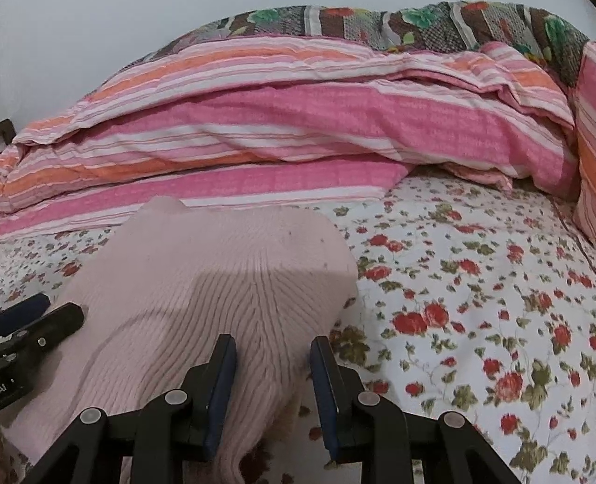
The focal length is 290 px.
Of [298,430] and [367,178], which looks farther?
[367,178]

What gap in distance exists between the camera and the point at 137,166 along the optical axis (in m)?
0.394

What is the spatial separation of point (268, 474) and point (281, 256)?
4.71 inches

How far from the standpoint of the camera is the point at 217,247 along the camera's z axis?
189mm

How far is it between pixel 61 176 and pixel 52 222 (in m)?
0.092

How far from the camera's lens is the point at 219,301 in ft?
0.465

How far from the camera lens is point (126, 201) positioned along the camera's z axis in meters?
0.382

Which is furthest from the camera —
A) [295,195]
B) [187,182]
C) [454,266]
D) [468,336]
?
[187,182]

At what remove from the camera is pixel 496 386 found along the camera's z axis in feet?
0.397

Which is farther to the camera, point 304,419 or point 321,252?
point 321,252

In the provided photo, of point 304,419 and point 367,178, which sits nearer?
point 304,419

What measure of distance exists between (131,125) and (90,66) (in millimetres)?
510

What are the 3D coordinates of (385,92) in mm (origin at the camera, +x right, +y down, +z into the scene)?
(112, -189, 316)

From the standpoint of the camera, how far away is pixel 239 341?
119 millimetres

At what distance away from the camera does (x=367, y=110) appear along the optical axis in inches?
12.59

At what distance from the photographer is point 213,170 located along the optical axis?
1.310 feet

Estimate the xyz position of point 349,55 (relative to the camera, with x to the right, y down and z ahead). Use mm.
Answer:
(79, -270, 348)

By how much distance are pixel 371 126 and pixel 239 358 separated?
0.310m

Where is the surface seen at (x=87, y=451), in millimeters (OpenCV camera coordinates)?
(-51, 50, 42)

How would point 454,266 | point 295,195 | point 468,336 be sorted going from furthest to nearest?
point 295,195
point 454,266
point 468,336

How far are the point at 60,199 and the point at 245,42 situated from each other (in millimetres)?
480

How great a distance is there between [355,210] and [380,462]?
277 mm

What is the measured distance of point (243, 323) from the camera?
12.8 cm
